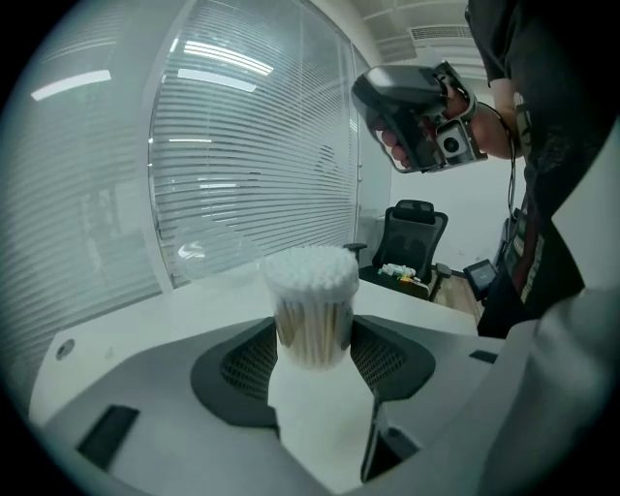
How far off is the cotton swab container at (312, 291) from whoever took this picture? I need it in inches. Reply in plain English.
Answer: The cotton swab container at (312, 291) has a depth from the camera of 2.4 inches.
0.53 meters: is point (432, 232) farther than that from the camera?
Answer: yep
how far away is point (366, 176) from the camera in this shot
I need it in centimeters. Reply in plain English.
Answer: From the viewpoint of this photo, point (366, 176) is 103.1 centimeters away.
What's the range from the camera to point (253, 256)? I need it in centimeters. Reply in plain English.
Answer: In camera coordinates, point (253, 256) has a depth of 48.3 centimeters.
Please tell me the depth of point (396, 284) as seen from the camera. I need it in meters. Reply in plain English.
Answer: In this image, the depth of point (396, 284) is roughly 0.849 meters.
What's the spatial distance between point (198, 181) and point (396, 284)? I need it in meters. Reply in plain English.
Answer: Measured in 3D, the distance from point (198, 181) to point (396, 284) is 1.088 meters.
